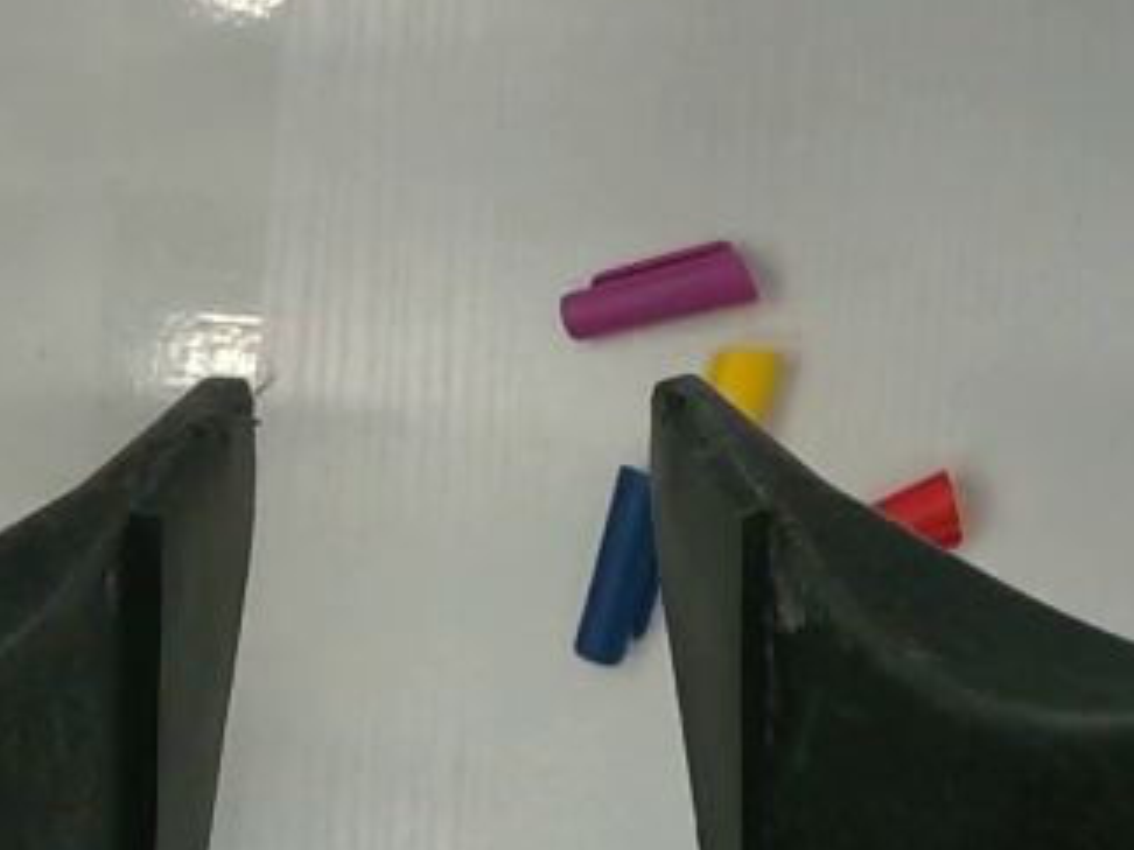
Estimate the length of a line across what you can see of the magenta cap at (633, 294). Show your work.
True span ≈ 4.1 cm
Edge pixels: (560, 311), (748, 268)
Span in pixels = √((748 - 560)² + (311 - 268)²) = 193 px
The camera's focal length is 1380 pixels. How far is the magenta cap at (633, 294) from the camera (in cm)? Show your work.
Depth = focal length × true span / span in pixels = 1380 × 4.1 / 193 = 29.3 cm
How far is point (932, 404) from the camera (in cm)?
27.6
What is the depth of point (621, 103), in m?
0.305
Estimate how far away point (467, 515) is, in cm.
31.3
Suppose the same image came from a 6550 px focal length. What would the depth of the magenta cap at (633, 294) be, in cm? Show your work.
Depth = focal length × true span / span in pixels = 6550 × 4.1 / 193 = 139.1 cm
